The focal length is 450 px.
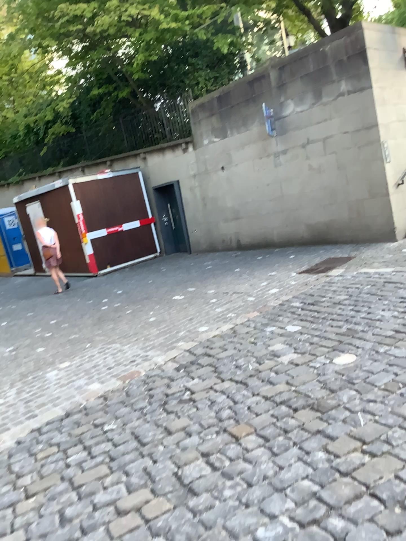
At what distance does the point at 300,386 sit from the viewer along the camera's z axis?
3.01 meters

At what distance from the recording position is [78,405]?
11.6ft

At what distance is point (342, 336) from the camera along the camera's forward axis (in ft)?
12.4

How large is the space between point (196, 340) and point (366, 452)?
2.58 metres

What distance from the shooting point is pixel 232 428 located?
105 inches

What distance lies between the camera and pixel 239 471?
2.23 metres

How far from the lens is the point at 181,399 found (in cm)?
325

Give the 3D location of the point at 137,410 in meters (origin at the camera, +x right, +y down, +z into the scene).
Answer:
(-0.46, 1.04, 3.23)

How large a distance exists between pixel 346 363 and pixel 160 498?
5.47 feet

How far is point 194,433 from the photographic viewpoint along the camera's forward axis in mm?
2713

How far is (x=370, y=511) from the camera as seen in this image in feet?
5.83

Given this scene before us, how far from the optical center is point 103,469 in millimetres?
2514

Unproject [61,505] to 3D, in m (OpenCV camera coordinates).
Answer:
(-0.71, 1.21, 2.26)

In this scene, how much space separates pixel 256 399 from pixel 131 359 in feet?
5.81

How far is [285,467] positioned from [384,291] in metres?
3.04

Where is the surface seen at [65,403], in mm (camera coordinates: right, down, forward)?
(-1097, 1118, 3625)
